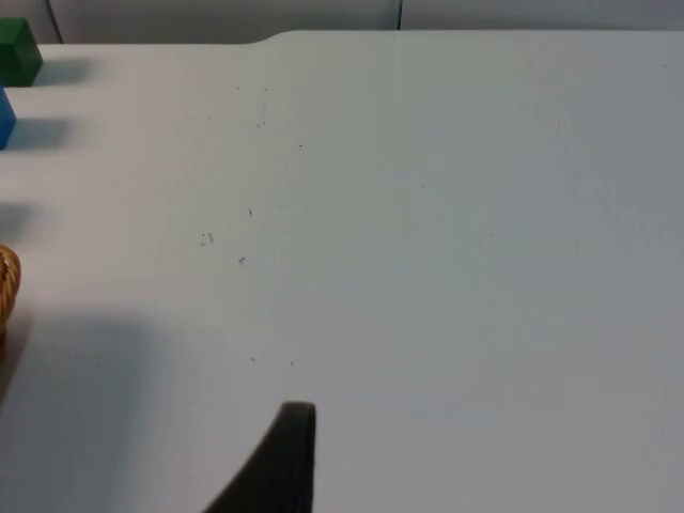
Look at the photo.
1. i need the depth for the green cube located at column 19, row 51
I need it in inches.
I'd say 25.5 in.
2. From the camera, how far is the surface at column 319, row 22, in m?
About 0.783 m from the camera.
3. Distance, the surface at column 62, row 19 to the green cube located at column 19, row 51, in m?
Estimated: 0.146 m.
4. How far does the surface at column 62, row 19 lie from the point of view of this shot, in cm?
77.0 cm.
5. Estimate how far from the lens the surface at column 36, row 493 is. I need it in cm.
The camera is 38.9 cm from the surface at column 36, row 493.
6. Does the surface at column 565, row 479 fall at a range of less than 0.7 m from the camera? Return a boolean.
True
